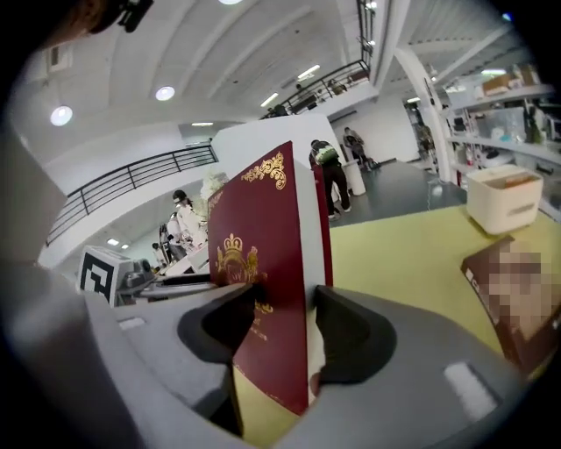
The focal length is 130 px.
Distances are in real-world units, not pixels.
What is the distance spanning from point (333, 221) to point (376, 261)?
1.990 meters

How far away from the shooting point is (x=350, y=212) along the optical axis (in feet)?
7.124

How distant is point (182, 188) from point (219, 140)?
2063mm

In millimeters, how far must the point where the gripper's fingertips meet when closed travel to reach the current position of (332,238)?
423

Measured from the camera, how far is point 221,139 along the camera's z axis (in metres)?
3.884

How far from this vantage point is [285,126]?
2902mm

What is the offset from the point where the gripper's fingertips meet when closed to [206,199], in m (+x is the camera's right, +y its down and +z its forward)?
(-0.229, -0.117, 0.261)

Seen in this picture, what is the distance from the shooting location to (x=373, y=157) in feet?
13.799

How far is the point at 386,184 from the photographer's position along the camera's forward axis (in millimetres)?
2492

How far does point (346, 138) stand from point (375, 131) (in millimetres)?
1182

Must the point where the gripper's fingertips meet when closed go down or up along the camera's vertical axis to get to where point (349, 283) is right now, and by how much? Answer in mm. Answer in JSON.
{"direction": "down", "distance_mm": 98}

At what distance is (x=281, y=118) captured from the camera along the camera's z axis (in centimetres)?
283.3

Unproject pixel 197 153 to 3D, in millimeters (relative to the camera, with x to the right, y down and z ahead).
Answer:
(-3193, -2469, 4103)

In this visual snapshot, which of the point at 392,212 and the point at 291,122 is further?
the point at 291,122

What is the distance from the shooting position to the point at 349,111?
358.2 cm

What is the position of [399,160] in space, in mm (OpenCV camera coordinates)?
(4252, -2200, 3724)

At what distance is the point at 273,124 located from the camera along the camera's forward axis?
2980 millimetres

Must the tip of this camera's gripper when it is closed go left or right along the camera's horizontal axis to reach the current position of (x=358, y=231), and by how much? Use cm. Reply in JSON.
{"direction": "right", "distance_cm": 27.6}

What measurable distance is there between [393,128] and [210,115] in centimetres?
722.0

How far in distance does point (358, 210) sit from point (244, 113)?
23.948 ft

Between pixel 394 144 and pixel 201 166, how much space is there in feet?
22.767

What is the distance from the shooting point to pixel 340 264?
0.353m

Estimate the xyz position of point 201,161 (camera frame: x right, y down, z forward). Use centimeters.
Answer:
(-306.4, -217.7, 421.4)

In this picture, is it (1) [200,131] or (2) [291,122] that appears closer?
(2) [291,122]

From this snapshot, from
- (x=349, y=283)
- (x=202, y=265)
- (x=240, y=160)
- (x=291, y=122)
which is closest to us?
(x=349, y=283)

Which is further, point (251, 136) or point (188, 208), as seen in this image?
point (251, 136)

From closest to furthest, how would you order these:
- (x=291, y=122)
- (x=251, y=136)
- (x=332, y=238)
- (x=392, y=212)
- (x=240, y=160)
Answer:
(x=332, y=238)
(x=392, y=212)
(x=291, y=122)
(x=251, y=136)
(x=240, y=160)
